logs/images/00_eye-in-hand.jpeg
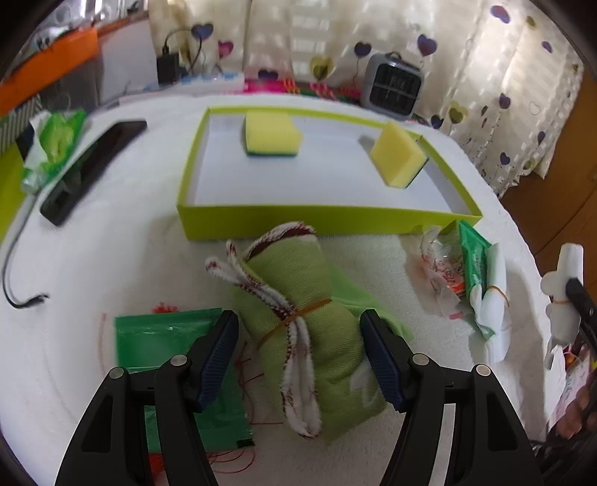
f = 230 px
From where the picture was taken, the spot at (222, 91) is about 32.7 cm away.
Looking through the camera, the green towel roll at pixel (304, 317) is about 9.6 cm away.
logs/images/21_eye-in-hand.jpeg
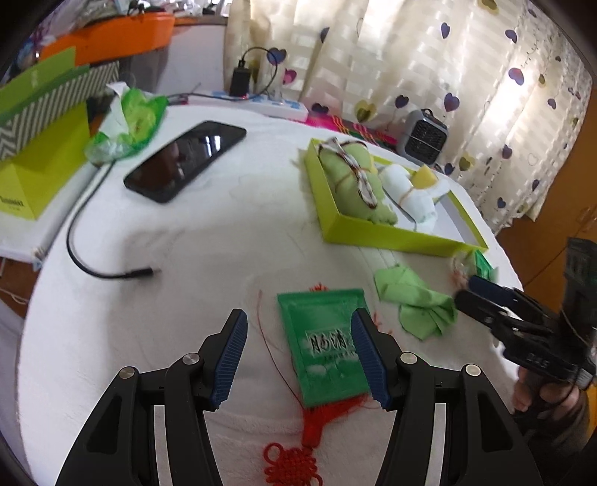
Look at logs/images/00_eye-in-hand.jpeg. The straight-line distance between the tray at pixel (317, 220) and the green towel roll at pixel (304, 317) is 7.4 cm.
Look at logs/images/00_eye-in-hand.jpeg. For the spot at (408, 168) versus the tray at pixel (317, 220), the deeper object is the spot at (408, 168).
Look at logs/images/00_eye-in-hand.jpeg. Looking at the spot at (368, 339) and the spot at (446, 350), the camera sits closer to the spot at (368, 339).
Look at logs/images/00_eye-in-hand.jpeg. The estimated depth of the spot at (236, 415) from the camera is 9.6 cm.
